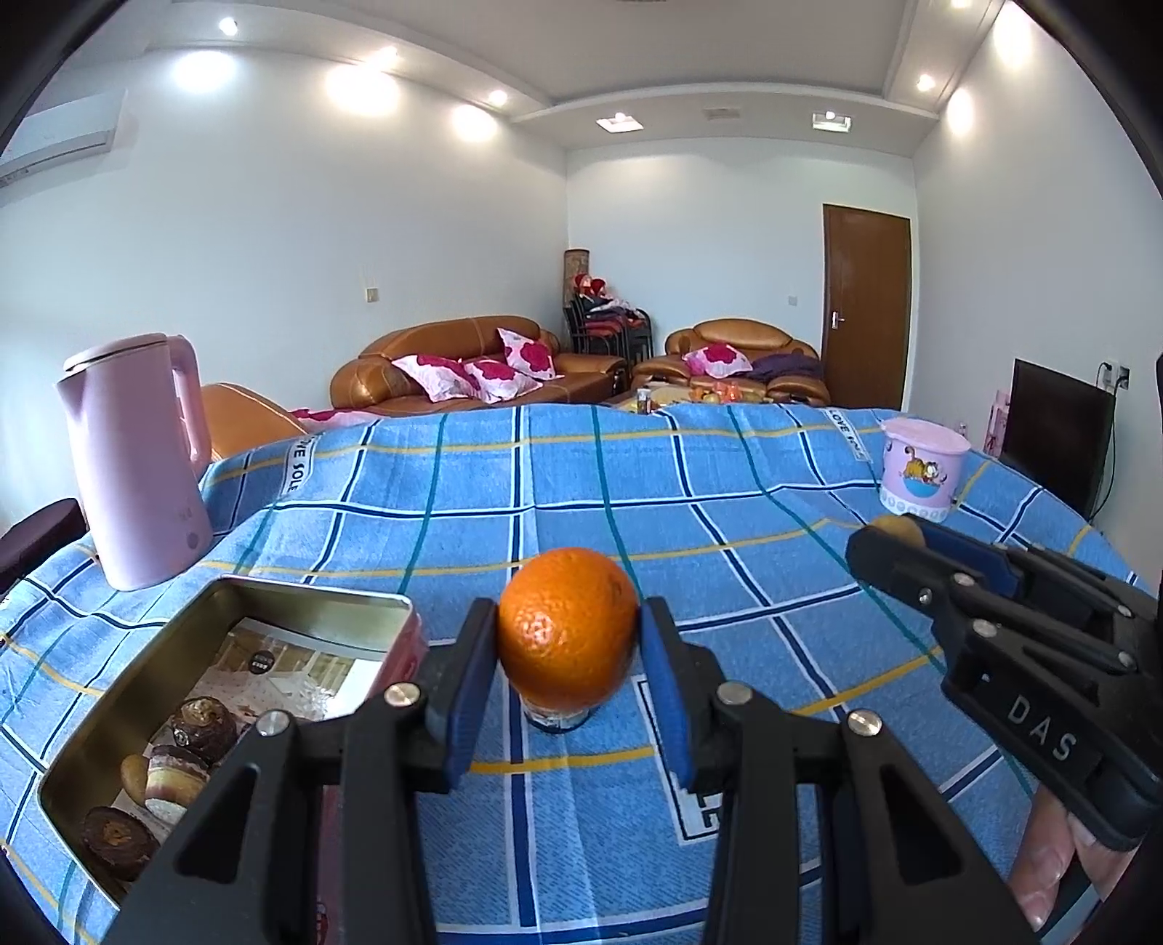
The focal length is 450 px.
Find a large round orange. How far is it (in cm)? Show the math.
Pixel: (567, 611)
Edges: (498, 623), (633, 637)
Size in the image = sqrt((633 - 498)^2 + (637 - 623)^2) = 136 px
Actual size: about 3.5 cm
Distance from the camera = focal length * actual size / size in the image = 450 * 3.5 / 136 = 11.6 cm
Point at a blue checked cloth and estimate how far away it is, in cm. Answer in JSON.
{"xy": [728, 513], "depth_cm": 36.7}
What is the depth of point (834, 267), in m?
3.17
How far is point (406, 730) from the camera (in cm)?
6.9
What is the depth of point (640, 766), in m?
0.16
